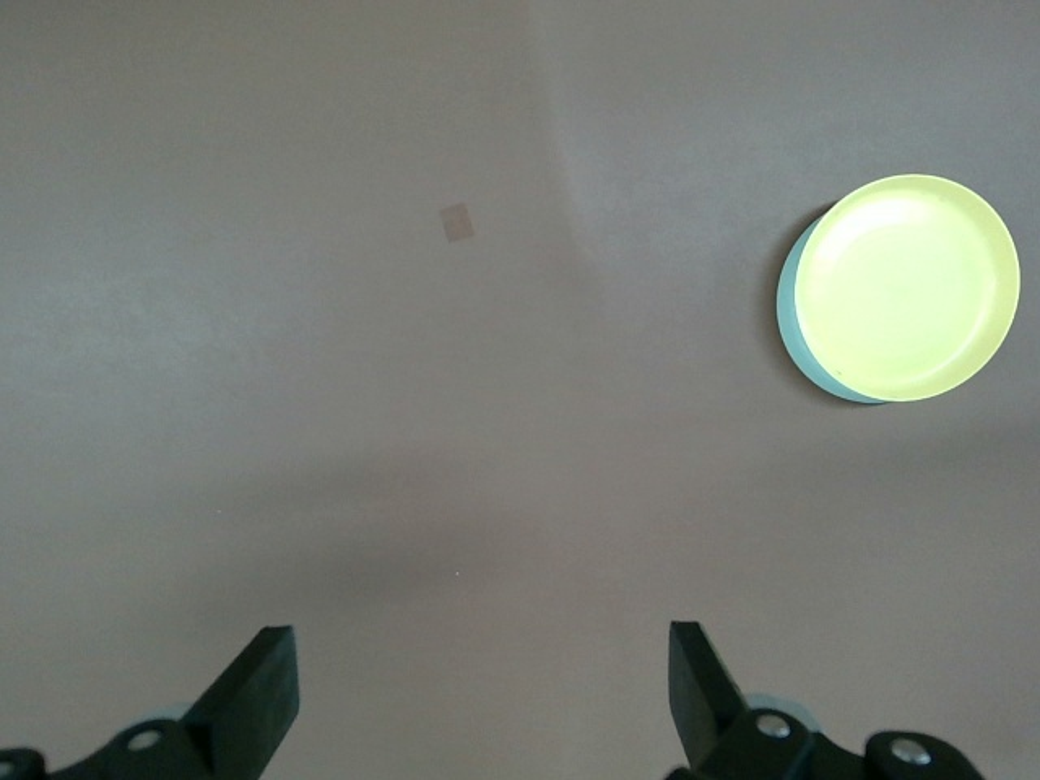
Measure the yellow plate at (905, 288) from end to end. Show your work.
Real size ≈ 18.6 cm
Endpoints: (830, 210), (971, 378)
Size in pixels = sqrt((971 - 830)^2 + (378 - 210)^2) = 219 px
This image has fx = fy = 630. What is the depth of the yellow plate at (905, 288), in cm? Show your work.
Depth = focal length * real size / size in pixels = 630 * 18.6 / 219 = 53.5 cm
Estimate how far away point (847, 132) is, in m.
0.53
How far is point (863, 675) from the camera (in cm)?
59.1
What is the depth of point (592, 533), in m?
0.58
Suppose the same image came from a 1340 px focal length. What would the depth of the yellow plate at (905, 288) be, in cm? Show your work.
Depth = focal length * real size / size in pixels = 1340 * 18.6 / 219 = 113.8 cm
